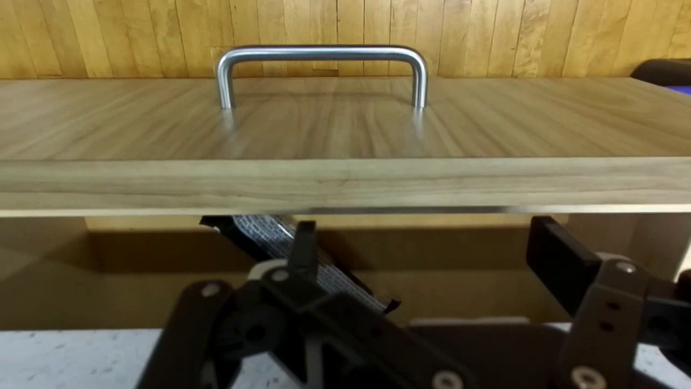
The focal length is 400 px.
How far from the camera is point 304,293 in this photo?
0.351 feet

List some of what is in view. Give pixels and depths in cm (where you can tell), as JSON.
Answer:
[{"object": "counter", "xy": [76, 356], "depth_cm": 15.1}, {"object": "wrapped bar", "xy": [339, 280], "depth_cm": 28.1}, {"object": "drawer", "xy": [119, 297]}]

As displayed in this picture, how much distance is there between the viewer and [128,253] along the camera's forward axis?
0.30 metres

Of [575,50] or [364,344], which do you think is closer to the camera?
[364,344]

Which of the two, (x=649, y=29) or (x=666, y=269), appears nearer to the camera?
(x=666, y=269)

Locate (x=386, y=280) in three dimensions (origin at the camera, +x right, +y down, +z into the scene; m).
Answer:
(0.029, 0.066, 0.305)

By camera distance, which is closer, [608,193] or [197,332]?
[197,332]

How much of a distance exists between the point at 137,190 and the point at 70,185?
0.03 metres

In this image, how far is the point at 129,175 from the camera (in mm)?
148

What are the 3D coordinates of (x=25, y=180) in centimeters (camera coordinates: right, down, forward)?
(-12.0, -0.5, 14.8)

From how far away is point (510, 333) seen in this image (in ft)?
0.31

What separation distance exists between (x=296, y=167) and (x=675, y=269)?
7.43 inches

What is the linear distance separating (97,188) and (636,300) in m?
0.17

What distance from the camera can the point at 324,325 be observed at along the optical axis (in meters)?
0.09

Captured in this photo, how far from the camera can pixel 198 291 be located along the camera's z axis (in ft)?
0.35

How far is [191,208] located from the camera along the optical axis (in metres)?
0.15

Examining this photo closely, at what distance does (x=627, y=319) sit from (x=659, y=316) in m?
0.04

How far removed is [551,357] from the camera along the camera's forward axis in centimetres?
8.6
